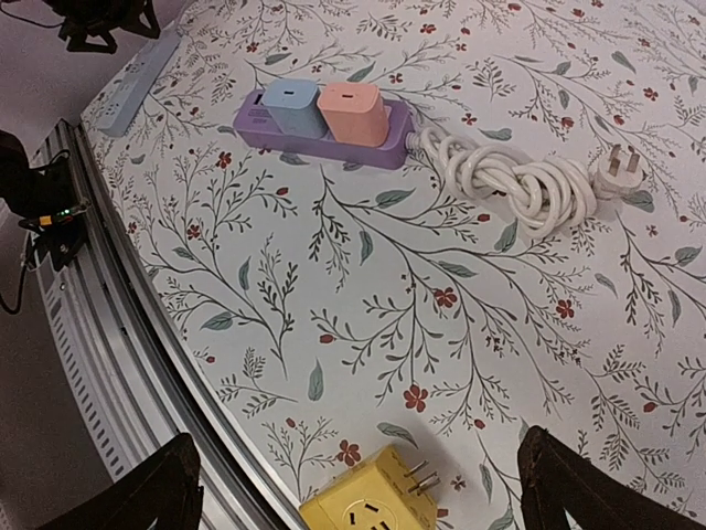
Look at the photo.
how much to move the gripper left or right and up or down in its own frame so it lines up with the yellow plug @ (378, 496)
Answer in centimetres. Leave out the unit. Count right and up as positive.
(+1.2, -10.6)
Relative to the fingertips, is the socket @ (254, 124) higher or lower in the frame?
higher
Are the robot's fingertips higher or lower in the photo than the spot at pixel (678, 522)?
higher
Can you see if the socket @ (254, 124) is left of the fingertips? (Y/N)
Y
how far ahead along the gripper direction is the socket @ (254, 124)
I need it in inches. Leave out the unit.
10.8
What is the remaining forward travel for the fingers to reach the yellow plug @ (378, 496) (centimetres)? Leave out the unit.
4.8
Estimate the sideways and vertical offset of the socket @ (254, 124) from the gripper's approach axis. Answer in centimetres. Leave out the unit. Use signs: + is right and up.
(-8.9, +6.8)
